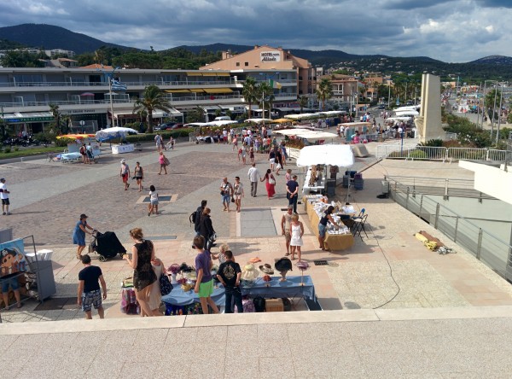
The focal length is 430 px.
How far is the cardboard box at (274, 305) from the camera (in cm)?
711.7
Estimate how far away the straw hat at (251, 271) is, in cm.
755.9
